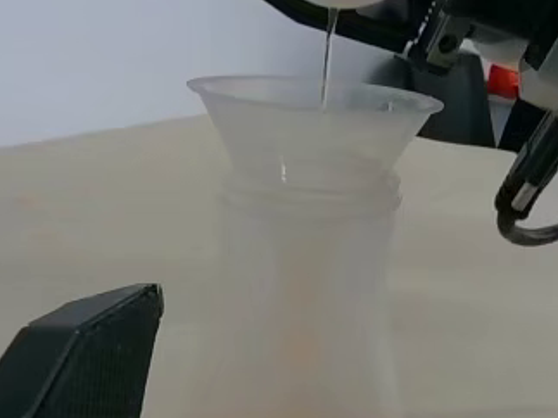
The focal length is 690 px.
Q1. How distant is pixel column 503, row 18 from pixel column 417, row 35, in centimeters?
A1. It's about 3.2 centimetres.

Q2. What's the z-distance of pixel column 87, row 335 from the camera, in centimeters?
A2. I'd say 7.6 centimetres.

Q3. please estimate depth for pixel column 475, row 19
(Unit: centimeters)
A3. Close to 17.9 centimetres.

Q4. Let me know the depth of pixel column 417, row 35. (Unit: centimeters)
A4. Estimated at 20.3 centimetres.

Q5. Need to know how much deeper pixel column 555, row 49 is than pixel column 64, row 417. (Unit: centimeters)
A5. Depth difference is 10.5 centimetres.

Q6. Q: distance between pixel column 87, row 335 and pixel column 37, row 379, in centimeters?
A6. Estimated: 0.9 centimetres.

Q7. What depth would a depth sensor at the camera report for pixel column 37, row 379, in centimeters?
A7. Roughly 6.8 centimetres from the viewpoint.

